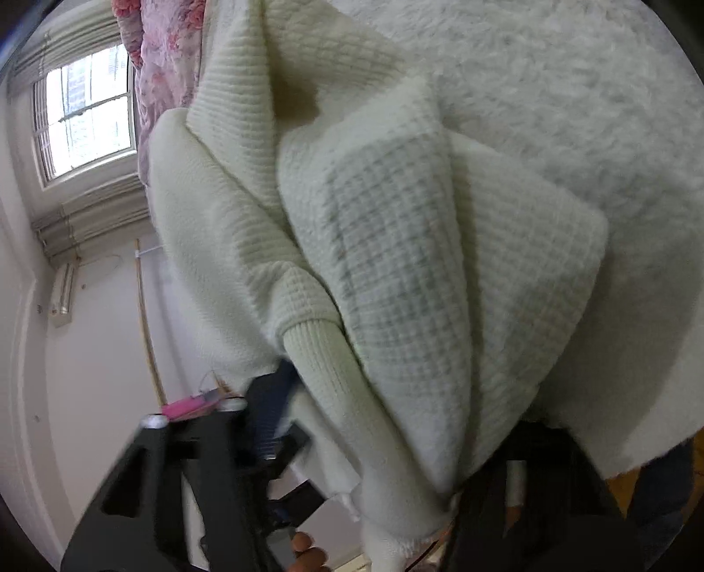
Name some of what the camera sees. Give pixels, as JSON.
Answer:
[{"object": "ribbed cuff", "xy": [326, 364]}, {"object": "window", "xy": [88, 109]}]

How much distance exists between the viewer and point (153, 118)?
0.488m

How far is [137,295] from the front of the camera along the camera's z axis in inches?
87.77

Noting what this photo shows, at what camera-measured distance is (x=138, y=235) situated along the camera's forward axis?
2735 millimetres

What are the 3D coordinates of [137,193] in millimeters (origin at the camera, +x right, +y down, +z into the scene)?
(-2576, -1124, 2369)

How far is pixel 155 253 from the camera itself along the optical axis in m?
2.641

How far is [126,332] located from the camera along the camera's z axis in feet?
6.319

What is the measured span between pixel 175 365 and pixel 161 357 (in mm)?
174

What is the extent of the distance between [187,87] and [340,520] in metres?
1.850

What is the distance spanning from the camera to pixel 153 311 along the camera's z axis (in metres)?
2.157

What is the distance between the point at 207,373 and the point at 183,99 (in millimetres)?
2083

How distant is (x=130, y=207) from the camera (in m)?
2.398

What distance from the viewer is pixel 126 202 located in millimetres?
2321

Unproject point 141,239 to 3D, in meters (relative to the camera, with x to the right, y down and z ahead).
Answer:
(-2.662, -0.601, 2.638)
